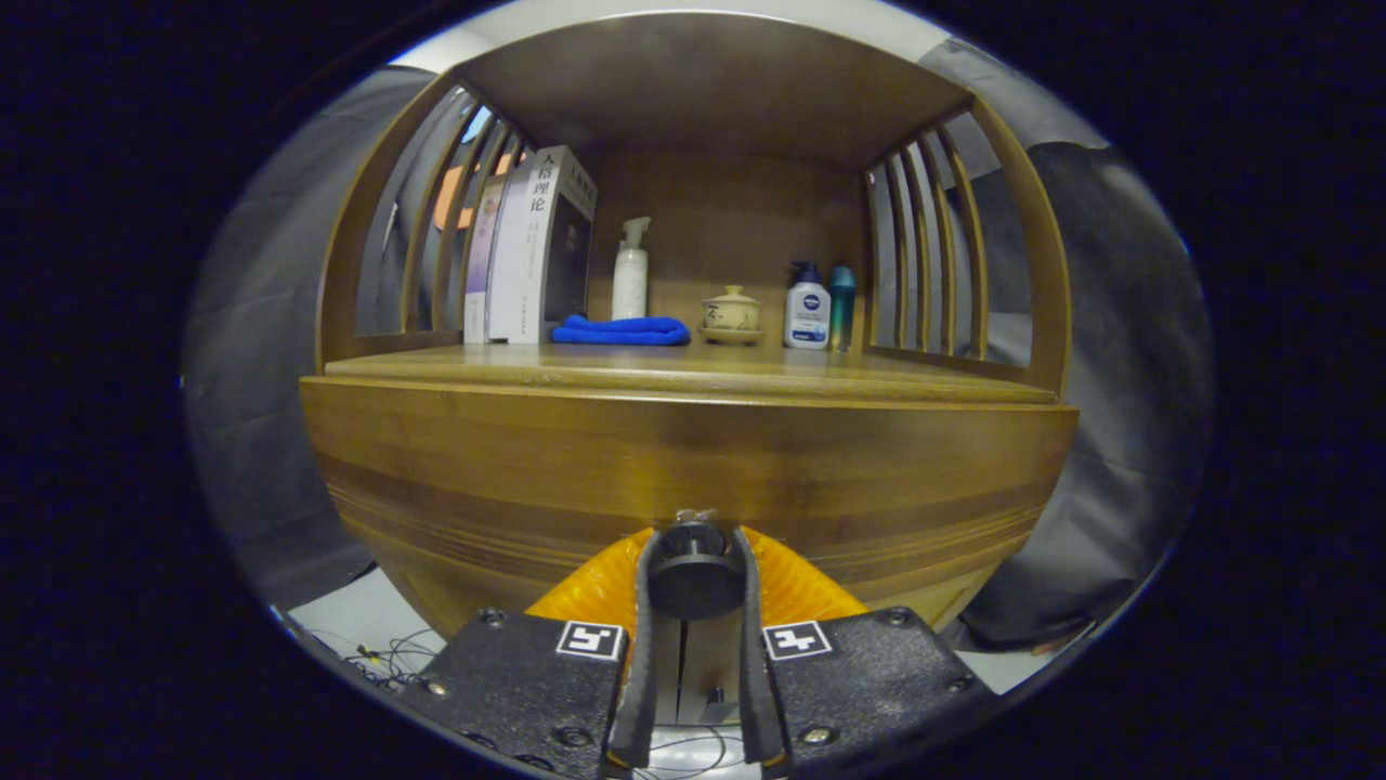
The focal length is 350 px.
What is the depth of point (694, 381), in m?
0.14
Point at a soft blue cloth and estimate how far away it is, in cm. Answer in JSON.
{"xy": [620, 330], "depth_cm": 34.3}
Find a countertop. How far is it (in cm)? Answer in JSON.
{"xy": [694, 374], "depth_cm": 14.3}
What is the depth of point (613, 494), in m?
0.14
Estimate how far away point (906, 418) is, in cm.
13.8
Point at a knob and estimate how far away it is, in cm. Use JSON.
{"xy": [694, 569], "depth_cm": 10.2}
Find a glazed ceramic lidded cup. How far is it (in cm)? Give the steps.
Location: (732, 313)
Edge pixels: (702, 313), (759, 316)
Apparent size = √((759 - 702)² + (316 - 313)²) = 57 px
Actual size ≈ 6.8 cm
Distance from the camera = focal length · actual size / apparent size = 350 · 6.8 / 57 = 41.8 cm
